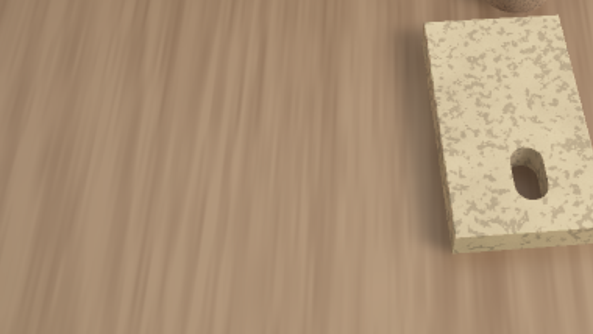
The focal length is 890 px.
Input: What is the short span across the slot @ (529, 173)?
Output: Roughly 0.6 in
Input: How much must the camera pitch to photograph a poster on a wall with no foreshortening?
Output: Roughly 58°
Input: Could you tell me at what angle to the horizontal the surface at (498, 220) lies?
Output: Roughly 0°
